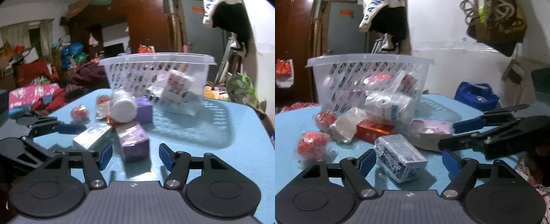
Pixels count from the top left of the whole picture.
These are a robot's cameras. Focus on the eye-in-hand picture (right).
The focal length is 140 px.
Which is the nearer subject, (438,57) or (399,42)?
(438,57)

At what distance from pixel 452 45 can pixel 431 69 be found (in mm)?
288

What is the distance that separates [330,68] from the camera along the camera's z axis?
0.21 metres

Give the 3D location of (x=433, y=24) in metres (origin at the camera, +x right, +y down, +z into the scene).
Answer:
(0.176, -0.710, 0.968)

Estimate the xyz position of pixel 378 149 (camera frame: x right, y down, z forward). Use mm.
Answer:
(-38, 42, 147)

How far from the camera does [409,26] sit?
1219 millimetres

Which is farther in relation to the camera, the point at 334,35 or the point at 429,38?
the point at 334,35

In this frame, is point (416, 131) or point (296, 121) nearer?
point (416, 131)

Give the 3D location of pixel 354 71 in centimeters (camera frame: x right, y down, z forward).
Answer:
(-10.6, -7.5, 23.4)

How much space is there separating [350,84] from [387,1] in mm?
1256

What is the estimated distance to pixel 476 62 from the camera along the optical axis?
2.475 ft

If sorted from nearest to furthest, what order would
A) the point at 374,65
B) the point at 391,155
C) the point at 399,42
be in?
1. the point at 391,155
2. the point at 374,65
3. the point at 399,42

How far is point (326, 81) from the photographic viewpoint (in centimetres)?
21.5

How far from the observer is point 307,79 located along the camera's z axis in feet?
5.55

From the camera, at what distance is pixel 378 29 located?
110.8 cm

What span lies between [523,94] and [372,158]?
73.0 cm

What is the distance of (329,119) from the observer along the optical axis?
0.644ft

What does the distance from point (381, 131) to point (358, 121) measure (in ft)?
0.17

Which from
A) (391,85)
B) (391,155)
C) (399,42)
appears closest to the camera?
(391,155)

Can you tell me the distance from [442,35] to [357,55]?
91.8 cm

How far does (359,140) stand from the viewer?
20.5cm

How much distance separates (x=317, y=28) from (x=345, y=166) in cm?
280.7

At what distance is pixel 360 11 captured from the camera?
202.9cm
